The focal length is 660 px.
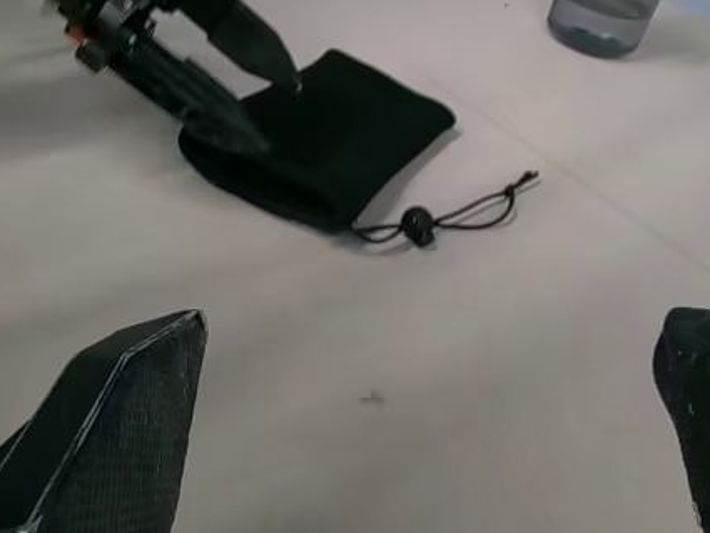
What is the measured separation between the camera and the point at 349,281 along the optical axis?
293 mm

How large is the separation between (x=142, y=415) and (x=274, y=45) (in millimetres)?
315

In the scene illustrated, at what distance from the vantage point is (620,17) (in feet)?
1.703

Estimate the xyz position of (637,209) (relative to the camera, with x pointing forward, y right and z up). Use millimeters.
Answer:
(377, 164, 33)

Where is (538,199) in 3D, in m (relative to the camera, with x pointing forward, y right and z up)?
(0.367, 0.103, 0.037)

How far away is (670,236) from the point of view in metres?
0.363

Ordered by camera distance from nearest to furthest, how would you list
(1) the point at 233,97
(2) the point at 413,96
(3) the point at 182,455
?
1. (3) the point at 182,455
2. (1) the point at 233,97
3. (2) the point at 413,96

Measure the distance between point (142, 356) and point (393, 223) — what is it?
0.840 feet

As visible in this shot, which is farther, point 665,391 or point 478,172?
point 478,172

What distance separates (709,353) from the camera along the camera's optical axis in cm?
8.2

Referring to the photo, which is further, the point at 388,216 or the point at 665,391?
the point at 388,216

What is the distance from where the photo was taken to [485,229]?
337 millimetres

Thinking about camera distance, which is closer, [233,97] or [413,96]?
[233,97]

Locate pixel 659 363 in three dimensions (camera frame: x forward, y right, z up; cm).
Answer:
(9.7, 4.5, -1.4)

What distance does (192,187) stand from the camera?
0.320 meters

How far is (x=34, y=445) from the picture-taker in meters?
0.064

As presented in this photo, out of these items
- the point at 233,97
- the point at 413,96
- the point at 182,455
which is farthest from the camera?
the point at 413,96

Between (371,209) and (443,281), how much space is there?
5.7 cm

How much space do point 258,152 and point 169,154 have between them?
0.049m

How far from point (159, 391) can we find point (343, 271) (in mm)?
216

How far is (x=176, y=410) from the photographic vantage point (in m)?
0.088

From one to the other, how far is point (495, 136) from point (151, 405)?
0.364 metres

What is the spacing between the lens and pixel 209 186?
0.323 m
